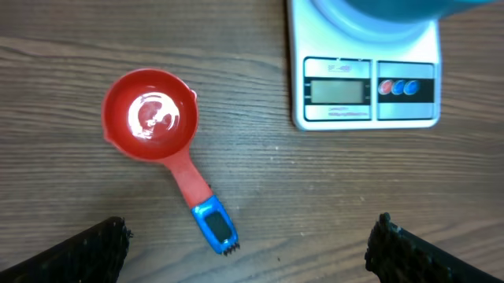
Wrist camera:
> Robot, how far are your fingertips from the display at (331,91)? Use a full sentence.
Distance from the claw tips to the display at (331,91) is estimated at 0.167m.
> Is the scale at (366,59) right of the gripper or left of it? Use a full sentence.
Relative to the gripper, the scale is on the right.
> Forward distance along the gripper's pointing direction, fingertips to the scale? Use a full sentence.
Measured along the approach axis, the fingertips are short of the scale by 0.170m.
